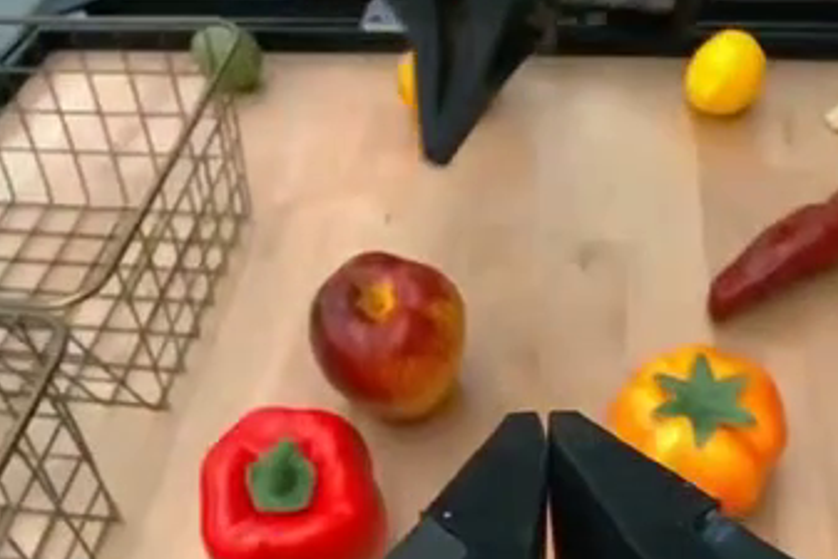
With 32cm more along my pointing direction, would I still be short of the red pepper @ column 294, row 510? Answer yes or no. no
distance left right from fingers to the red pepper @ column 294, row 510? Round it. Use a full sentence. The lateral shift required before the jaws line up with the red pepper @ column 294, row 510 is 8cm left.
